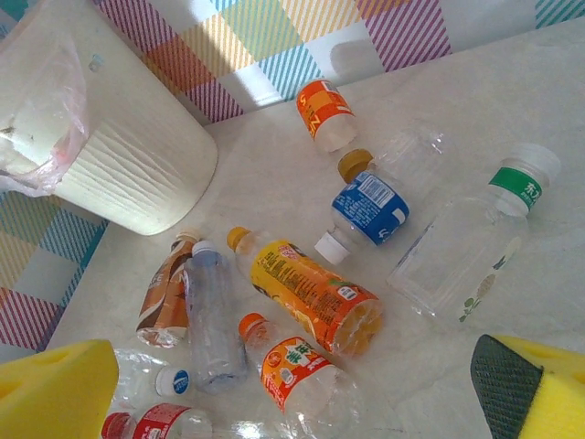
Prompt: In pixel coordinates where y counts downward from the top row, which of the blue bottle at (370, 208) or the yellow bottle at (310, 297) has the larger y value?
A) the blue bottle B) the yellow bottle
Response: B)

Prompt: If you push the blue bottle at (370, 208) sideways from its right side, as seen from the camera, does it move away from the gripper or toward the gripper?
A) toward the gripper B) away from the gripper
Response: A)

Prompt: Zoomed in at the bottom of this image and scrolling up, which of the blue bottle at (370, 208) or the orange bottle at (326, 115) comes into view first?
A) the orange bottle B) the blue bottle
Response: B)

